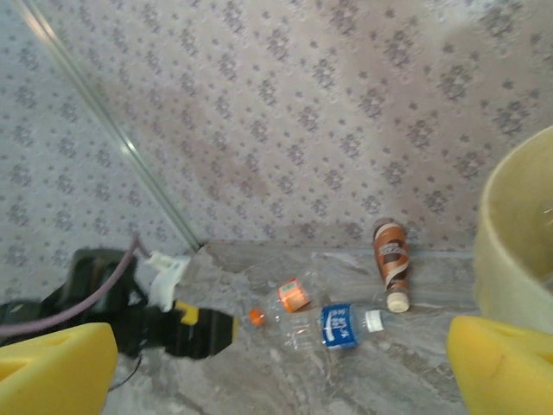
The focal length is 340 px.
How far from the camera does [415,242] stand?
0.649 metres

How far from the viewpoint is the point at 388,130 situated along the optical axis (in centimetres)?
53.5

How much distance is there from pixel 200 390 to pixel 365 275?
14.29 inches

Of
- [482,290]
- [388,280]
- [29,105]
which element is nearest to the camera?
[482,290]

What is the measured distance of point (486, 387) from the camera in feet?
0.249

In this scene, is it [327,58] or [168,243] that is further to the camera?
[168,243]

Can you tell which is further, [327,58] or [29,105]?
[29,105]

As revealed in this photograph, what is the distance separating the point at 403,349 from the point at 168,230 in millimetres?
736

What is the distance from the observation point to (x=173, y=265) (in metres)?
0.464

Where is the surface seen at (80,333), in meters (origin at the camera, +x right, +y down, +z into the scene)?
(-0.048, 0.030, 0.081)

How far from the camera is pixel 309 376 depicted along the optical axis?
52.1 centimetres

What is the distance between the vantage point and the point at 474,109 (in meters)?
0.455

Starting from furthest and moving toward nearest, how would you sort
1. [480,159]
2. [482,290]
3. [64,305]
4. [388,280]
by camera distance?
[388,280] > [480,159] > [64,305] > [482,290]

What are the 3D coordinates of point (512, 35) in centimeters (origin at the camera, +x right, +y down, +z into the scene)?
(27.3, -20.0, 38.8)

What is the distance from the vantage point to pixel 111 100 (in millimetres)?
832

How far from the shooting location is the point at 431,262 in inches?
23.60

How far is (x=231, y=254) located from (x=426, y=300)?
0.518 meters

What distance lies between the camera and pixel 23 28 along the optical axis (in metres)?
0.739

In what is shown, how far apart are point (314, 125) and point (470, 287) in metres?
0.367

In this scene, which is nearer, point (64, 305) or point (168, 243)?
point (64, 305)

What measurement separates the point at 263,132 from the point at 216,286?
39.3 cm

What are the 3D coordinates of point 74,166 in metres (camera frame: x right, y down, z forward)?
(-0.489, -0.100, 0.807)

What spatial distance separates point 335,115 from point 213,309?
360mm
